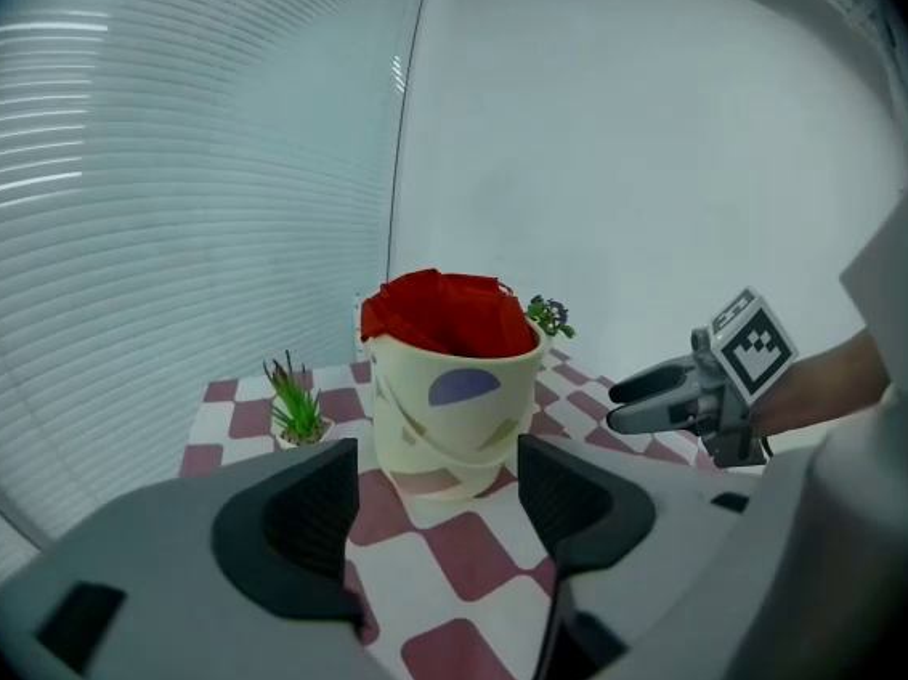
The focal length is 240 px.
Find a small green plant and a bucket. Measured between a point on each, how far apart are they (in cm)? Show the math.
Small green plant: pixel (549, 313), depth ≈ 54.0 cm
Bucket: pixel (449, 416), depth ≈ 18.5 cm
Difference in the image plane ≈ 26.3 cm
Depth difference = 54.0 - 18.5 = 35.5 cm
Distance = √(difference in the image plane² + depth difference²) = √(26.3² + 35.5²) = 44.2 cm
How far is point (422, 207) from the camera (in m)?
0.877
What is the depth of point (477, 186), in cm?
86.3
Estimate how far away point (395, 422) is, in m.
0.209
